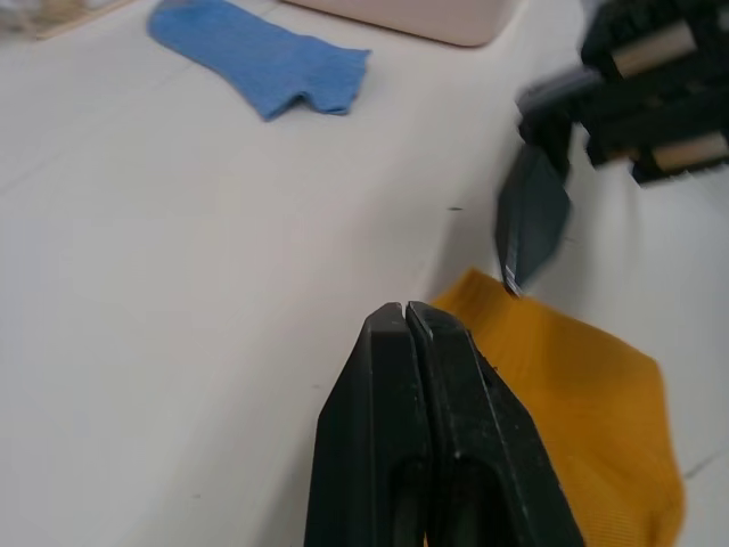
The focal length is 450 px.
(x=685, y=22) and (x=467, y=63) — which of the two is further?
(x=467, y=63)

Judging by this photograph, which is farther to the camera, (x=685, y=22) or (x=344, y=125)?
(x=344, y=125)

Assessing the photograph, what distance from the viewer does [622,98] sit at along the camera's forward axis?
5.48 inches

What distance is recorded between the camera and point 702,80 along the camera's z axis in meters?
0.12

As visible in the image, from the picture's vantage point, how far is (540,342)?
0.589ft

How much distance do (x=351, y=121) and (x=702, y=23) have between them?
200mm

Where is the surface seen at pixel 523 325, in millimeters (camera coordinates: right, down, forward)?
(67, 22, 184)

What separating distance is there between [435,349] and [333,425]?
2.1cm

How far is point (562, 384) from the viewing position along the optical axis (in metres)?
0.17

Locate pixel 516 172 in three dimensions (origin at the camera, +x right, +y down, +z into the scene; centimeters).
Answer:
(5.5, -3.5, 15.6)

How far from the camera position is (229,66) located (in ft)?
1.05

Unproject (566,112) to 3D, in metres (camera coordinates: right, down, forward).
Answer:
(0.071, -0.055, 0.153)

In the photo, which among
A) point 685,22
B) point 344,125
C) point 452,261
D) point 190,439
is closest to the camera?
point 685,22

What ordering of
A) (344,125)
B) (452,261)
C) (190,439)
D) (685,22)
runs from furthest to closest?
(344,125) > (452,261) > (190,439) > (685,22)

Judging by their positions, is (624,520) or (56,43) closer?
(624,520)

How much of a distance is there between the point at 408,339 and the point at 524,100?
5.04 inches

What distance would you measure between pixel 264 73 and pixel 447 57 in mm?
146

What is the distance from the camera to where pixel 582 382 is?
17.0 centimetres

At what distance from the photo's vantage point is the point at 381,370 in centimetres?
6.8

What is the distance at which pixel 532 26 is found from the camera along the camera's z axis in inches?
15.92

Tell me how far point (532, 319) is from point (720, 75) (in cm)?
10.2

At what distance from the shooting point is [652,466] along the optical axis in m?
0.15

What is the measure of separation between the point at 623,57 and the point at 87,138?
28.1cm
